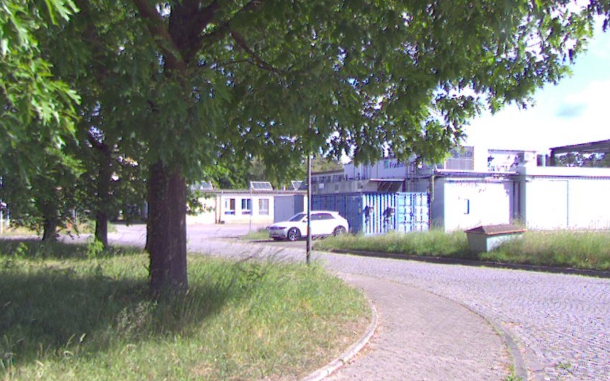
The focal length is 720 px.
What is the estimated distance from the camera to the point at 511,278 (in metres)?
16.9

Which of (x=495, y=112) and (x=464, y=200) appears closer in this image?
(x=495, y=112)

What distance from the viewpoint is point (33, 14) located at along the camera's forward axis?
3.42 metres

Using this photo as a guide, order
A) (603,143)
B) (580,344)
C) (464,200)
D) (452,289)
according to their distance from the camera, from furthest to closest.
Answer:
(603,143)
(464,200)
(452,289)
(580,344)

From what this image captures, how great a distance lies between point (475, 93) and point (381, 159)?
1624mm

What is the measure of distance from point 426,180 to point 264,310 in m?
40.3

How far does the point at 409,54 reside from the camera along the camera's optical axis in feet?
27.4

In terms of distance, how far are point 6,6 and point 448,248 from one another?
2385 cm

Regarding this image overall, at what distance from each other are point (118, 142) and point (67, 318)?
2.34 m

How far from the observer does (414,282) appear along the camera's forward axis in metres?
15.4

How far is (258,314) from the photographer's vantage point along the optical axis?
7.76 m

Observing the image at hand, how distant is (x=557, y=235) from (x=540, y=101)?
14.4 m

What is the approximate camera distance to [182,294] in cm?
869

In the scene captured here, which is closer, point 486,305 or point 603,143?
point 486,305

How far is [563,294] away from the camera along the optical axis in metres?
13.8

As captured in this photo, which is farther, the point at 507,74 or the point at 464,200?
the point at 464,200

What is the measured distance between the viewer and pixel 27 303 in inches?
308

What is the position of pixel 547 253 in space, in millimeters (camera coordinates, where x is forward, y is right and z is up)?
(22398, 7015, -1799)

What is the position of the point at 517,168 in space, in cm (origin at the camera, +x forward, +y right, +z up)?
(4812, 1318, 129)

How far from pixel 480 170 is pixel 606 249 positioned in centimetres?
2609

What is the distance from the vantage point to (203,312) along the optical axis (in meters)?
8.13

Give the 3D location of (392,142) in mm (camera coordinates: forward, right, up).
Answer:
(8218, 932, 512)

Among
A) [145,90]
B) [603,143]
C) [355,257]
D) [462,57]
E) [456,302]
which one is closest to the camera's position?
[145,90]
